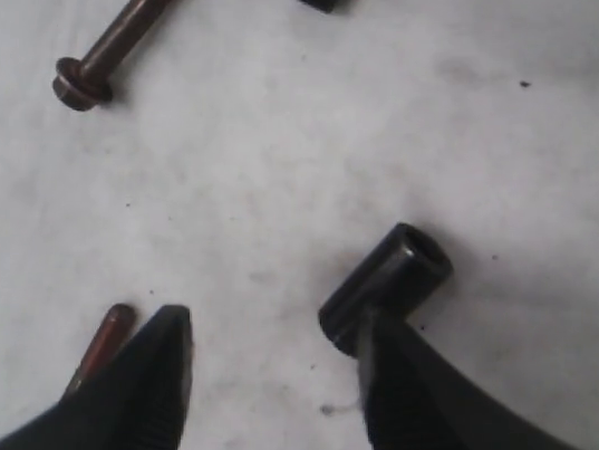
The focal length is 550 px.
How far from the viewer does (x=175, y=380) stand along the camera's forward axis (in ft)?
0.342

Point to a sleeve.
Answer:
(389,279)

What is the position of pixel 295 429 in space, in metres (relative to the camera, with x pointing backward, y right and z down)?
(-0.175, -0.002, 0.064)

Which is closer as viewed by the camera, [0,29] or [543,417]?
[543,417]

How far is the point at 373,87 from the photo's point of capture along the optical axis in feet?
0.488

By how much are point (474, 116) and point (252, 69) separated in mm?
67

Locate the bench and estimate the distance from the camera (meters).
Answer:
(289,164), 0.163 meters

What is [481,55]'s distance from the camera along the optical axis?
13.6 cm

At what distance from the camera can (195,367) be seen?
0.190 metres

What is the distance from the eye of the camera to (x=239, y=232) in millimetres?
174

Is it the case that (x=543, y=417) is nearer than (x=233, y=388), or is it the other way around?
(x=543, y=417)

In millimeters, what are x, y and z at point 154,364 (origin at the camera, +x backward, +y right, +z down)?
(-89, -24, 23)

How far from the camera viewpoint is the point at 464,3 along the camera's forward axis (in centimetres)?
13.6

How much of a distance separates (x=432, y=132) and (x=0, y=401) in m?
0.218

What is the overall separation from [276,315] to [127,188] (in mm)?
71

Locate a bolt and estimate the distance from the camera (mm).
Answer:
[102, 342], 196 mm

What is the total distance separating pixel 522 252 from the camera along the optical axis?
0.454 feet

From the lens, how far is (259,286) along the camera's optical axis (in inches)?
6.84

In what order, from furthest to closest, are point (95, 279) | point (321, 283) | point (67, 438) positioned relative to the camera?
point (95, 279) → point (321, 283) → point (67, 438)

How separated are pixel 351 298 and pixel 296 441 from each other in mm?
59
